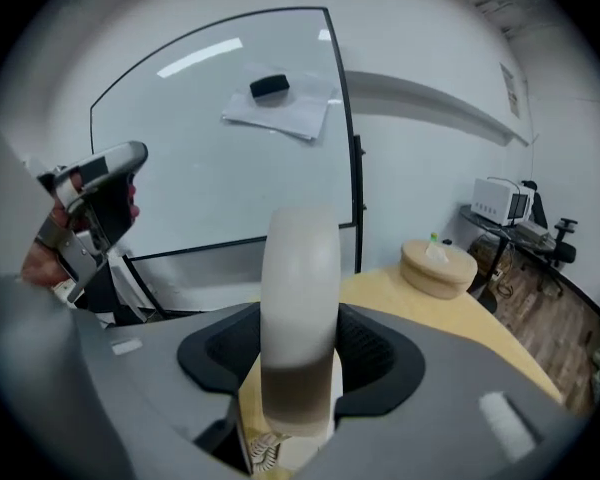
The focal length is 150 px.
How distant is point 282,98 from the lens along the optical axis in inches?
14.13

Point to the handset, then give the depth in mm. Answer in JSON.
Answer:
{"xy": [299, 304], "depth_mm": 81}

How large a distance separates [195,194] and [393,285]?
0.72 metres

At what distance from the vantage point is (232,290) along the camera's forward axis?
2.985ft

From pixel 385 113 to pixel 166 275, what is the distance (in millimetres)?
1700

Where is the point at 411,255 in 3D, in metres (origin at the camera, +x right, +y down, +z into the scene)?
(0.318, 0.046, 0.372)

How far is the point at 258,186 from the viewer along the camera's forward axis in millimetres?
477

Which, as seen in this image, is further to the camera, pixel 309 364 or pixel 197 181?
pixel 197 181

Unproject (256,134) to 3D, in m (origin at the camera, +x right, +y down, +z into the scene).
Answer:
(-0.137, -0.328, 0.405)

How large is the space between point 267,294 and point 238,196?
0.48 meters

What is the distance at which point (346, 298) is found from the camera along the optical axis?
0.39 meters

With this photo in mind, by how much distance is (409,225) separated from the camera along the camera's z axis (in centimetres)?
91.3

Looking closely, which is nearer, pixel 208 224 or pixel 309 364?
pixel 309 364

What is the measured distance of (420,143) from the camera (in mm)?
690

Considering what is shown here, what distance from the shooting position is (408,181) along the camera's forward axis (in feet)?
2.59

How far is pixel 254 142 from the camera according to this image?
41.5cm

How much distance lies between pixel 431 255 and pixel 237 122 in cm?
72.2
